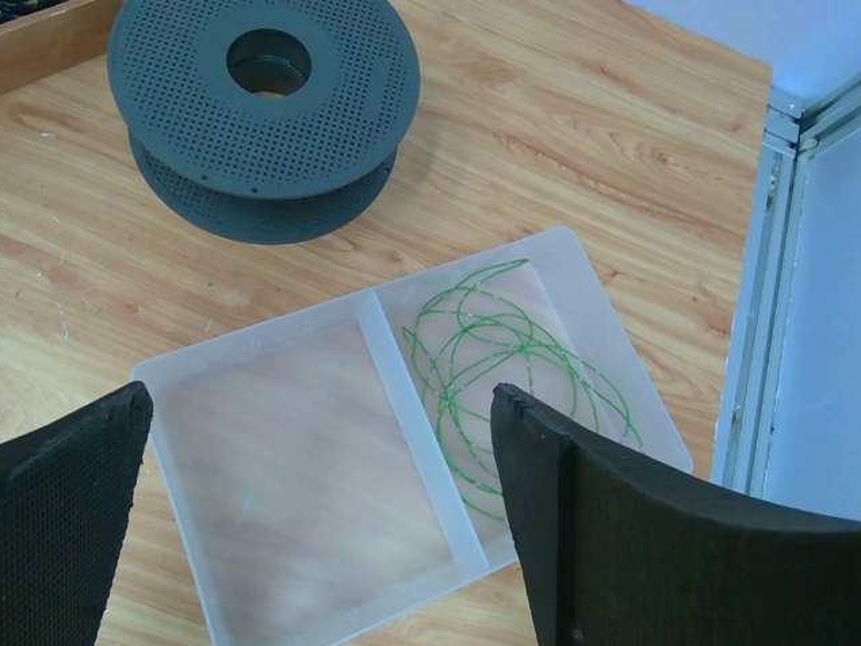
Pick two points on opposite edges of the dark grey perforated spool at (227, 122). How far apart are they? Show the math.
Real span: about 17.6 cm
Edges: (125, 122), (410, 122)
Apparent span = 410 - 125 = 285 px
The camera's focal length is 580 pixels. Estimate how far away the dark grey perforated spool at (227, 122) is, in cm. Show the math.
Distance = focal length * real span / apparent span = 580 * 17.6 / 285 = 35.8 cm
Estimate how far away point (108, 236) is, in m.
0.391
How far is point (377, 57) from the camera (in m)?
0.386
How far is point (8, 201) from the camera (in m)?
0.388
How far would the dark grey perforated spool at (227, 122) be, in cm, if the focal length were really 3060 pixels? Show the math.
Distance = focal length * real span / apparent span = 3060 * 17.6 / 285 = 189.0 cm
